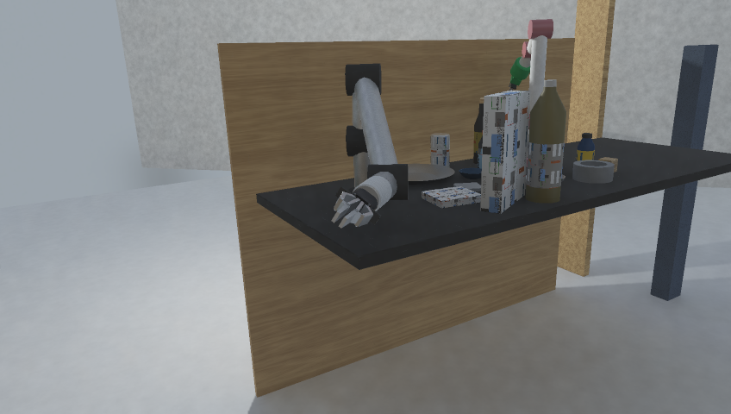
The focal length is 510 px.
**Question:** What distance separates the can seen at column 440, row 149 from the surface at column 629, row 372 (m)?
**Answer:** 1.18 m.

**Question:** What distance separates the bowl seen at column 471, row 172 from the box seen at column 451, row 197 (m)?
**Answer:** 0.35 m.

**Question:** What distance separates the surface at column 381, row 211 from the surface at column 451, row 274 (m)?
**Answer:** 1.09 m.

**Question:** What distance separates the surface at column 536, row 270 from the surface at column 512, row 99 (m)?
**Answer:** 1.59 m.

**Question:** What distance separates the surface at column 504, row 127 from the surface at column 116, row 328 (m)?
**Answer:** 2.14 m.

